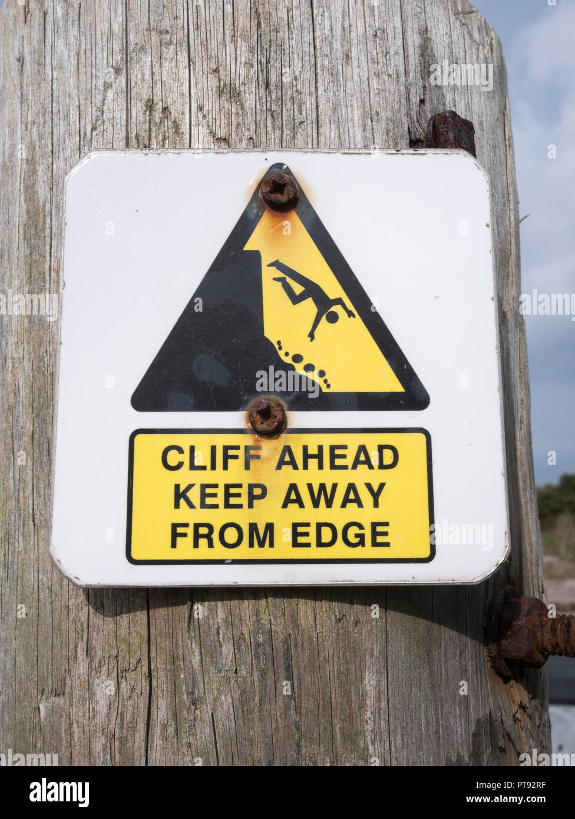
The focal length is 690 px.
* **range to the warning sign located at (277, 373):** 16.1 centimetres.
* **the surface at (339, 550) z-depth:** 15.6 centimetres.
* **the surface at (265, 521) depth (from camera):** 15.7 centimetres.
* **measured distance the warning sign located at (277, 373) to the surface at (339, 550):** 4.3 centimetres.
* **the surface at (164, 82) depth from viewpoint:** 17.7 centimetres.
